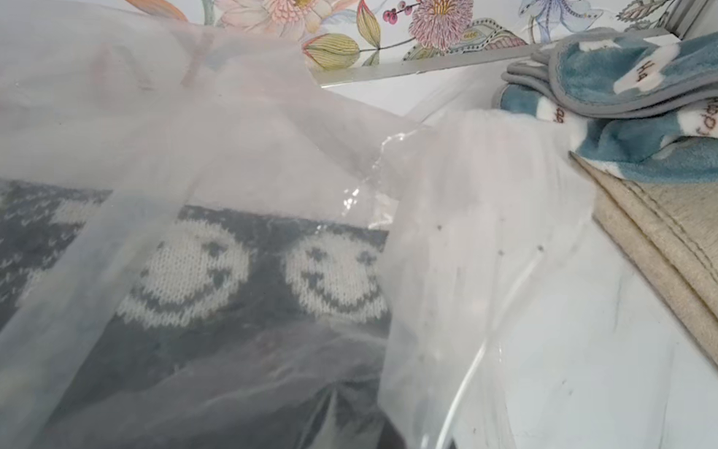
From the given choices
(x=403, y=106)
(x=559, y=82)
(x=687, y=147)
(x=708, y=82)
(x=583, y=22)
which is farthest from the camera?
(x=583, y=22)

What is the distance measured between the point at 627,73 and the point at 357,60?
29.1 cm

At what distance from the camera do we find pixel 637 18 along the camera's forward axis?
0.700 m

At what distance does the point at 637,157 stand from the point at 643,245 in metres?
0.075

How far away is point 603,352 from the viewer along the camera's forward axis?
1.202ft

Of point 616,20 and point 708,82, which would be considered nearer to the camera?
point 708,82

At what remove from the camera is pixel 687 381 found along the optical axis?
36.1 cm

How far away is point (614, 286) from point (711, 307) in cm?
7.2

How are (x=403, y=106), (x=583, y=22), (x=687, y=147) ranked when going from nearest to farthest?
(x=687, y=147) → (x=403, y=106) → (x=583, y=22)

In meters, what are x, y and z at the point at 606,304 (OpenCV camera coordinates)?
(0.204, 0.061, 0.388)

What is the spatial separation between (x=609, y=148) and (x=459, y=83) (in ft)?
0.642

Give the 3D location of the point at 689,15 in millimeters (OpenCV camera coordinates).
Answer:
(535, -314, 699)

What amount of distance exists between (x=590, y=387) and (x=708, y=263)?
145 mm

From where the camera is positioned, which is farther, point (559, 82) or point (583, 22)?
point (583, 22)

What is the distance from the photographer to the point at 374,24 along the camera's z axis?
0.528 metres

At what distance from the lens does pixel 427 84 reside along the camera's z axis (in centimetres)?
52.6

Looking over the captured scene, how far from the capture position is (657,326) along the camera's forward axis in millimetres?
383

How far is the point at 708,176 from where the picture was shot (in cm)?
34.1

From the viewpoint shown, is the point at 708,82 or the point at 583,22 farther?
the point at 583,22

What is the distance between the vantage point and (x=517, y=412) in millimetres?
336

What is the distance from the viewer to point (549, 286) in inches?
15.42

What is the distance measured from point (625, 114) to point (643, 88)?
2.4cm

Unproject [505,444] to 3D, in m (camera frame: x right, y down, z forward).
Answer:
(0.096, 0.130, 0.324)
